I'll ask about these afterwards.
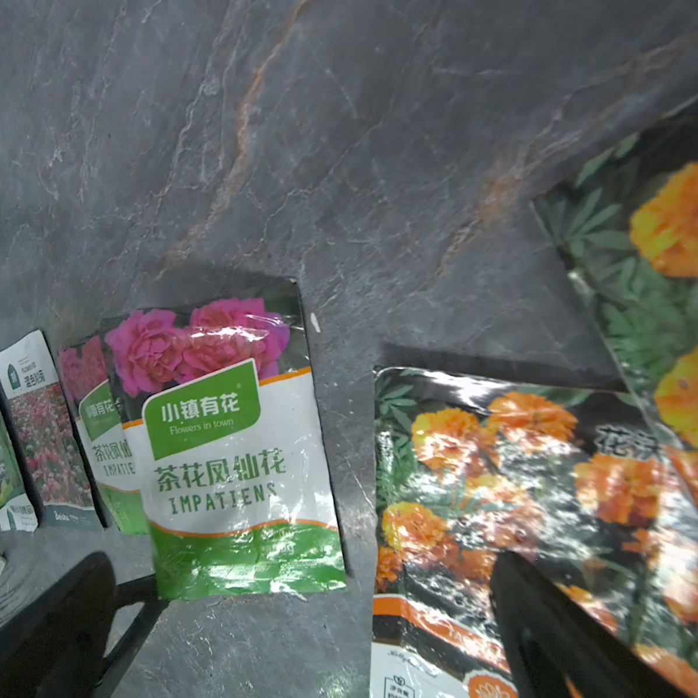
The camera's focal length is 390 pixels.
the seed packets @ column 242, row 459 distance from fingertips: 98 millimetres
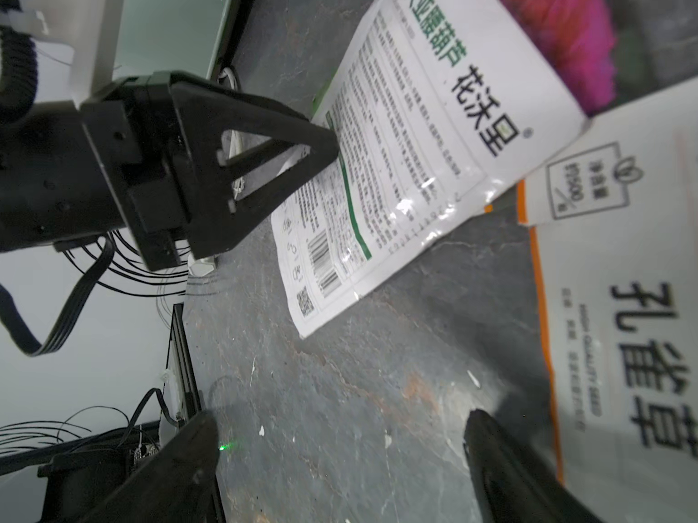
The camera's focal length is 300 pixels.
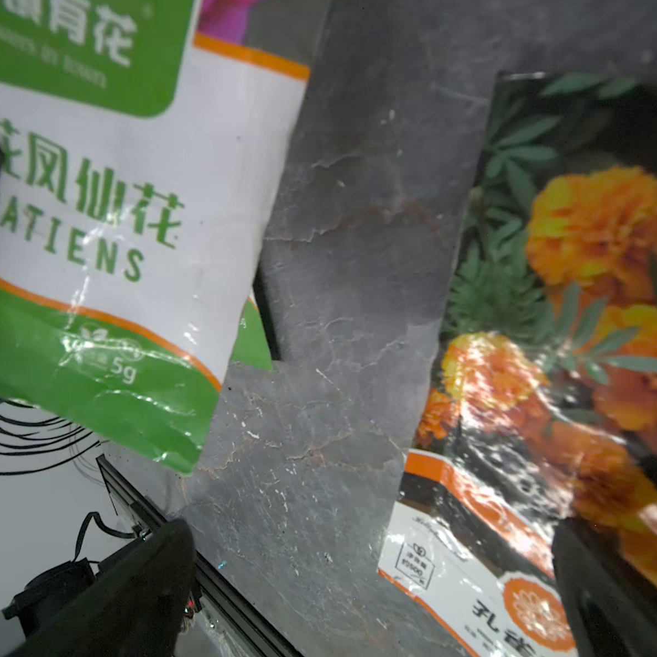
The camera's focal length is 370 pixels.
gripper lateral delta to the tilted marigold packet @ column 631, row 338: Right: 55 millimetres
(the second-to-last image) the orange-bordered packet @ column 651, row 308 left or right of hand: Right
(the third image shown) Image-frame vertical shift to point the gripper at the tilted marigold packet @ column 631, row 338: Up
